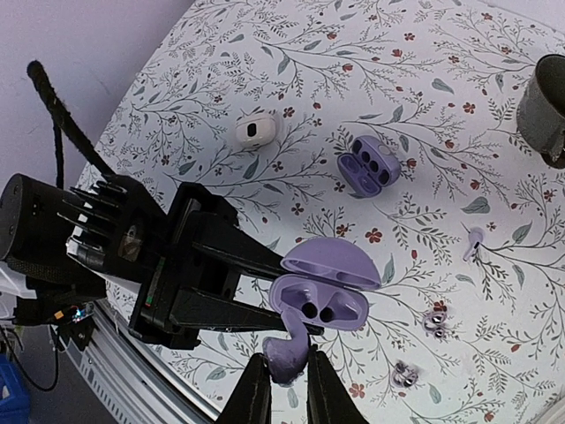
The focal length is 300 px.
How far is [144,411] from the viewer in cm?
34.6

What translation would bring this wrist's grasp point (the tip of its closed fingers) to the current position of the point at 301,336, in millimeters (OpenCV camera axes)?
(5, -10, 1)

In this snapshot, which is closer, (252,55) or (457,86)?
(457,86)

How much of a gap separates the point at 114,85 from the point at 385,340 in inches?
28.28

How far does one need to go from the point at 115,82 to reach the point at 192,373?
62.0 cm

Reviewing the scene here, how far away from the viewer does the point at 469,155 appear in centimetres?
29.5

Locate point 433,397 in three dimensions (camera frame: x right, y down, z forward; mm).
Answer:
(155, 195, 243)

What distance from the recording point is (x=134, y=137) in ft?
1.616

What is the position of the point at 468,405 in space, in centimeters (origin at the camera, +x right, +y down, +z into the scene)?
(19.3, 20.5, 22.7)

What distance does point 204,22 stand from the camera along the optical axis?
1.722 feet

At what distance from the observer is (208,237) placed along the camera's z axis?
0.159 meters

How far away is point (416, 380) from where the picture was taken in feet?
0.836

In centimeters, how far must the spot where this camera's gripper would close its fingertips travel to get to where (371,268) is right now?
5.6

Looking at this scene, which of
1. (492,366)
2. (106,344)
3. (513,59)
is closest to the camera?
(492,366)

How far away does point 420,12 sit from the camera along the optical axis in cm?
36.3

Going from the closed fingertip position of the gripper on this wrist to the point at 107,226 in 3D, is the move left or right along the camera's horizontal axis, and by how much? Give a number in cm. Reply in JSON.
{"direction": "left", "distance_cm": 6.0}

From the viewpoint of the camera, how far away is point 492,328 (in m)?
0.242

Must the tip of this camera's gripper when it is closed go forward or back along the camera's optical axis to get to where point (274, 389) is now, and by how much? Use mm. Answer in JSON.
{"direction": "back", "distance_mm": 24}

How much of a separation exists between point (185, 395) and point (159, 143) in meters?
0.386

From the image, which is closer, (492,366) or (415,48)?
(492,366)

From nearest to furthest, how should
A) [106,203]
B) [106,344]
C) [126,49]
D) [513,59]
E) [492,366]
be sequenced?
[106,203]
[492,366]
[513,59]
[106,344]
[126,49]

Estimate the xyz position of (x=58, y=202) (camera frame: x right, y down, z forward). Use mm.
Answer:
(-143, -4, 155)

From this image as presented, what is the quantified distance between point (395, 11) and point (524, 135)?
10.62 inches

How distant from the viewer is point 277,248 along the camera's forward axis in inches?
13.59

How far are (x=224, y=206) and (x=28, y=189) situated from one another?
0.130m

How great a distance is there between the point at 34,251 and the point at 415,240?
1.084 ft

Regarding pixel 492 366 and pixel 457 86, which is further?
pixel 457 86
